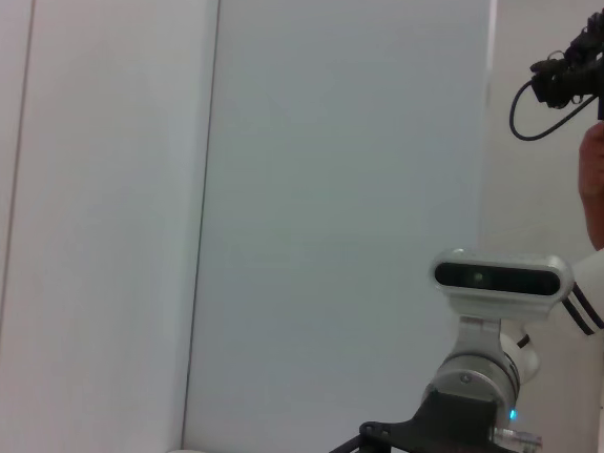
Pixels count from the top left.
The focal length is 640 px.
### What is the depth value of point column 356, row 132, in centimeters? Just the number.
86.8

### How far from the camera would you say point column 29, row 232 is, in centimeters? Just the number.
58.0

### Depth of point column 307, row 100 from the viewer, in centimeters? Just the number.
89.1

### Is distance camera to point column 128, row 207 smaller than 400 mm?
no

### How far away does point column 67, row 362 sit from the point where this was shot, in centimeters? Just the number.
64.5

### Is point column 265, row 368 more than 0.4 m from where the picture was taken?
yes

